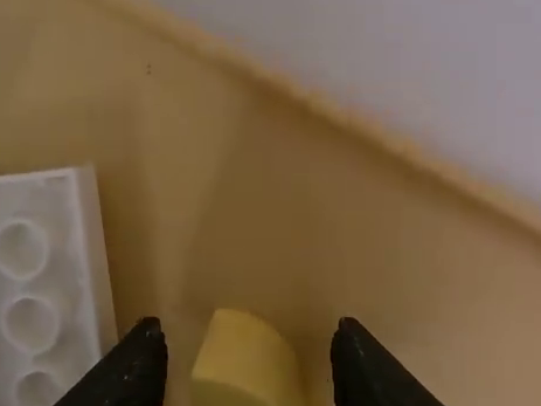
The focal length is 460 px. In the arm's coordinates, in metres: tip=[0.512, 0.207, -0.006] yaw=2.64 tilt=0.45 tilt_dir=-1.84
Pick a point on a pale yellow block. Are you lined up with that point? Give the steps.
Pale yellow block: pixel (245, 385)
Going straight down, the gripper lands at: (247, 343)
Offset right in the picture ≈ 0.002 m
Offset up in the picture ≈ 0.000 m
Picture right, in the arm's axes = (cos(yaw), sin(yaw)) = (cos(2.64), sin(2.64)) = (-0.877, 0.481)
Picture up, in the arm's axes = (-sin(yaw), cos(yaw)) = (-0.481, -0.877)
Move = offset right · picture right + offset up · picture up = 0.002 · (-0.877, 0.481) + 0.000 · (-0.481, -0.877) = (-0.002, 0.001) m
New position = tip + move = (0.512, 0.207) + (-0.002, 0.001) = (0.510, 0.208) m
Length of the move = √((-0.002)² + 0.001²) = 0.002 m
Lined up (within 0.02 m)? 0.002 < 0.02, so yes
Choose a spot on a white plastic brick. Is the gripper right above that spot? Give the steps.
White plastic brick: pixel (30, 290)
Going straight down, the gripper lands at: (247, 343)
Offset right in the picture ≈ -0.044 m
Offset up in the picture ≈ 0.011 m
Picture right, in the arm's axes = (cos(yaw), sin(yaw)) = (cos(2.64), sin(2.64)) = (-0.877, 0.481)
Picture up, in the arm's axes = (-sin(yaw), cos(yaw)) = (-0.481, -0.877)
Move = offset right · picture right + offset up · picture up = -0.044 · (-0.877, 0.481) + 0.011 · (-0.481, -0.877) = (0.033, -0.031) m
New position = tip + move = (0.512, 0.207) + (0.033, -0.031) = (0.545, 0.176) m
Length of the move = √(0.033² + (-0.031)²) = 0.045 m
Lined up (within 0.02 m)? 0.045 ≥ 0.02, so no
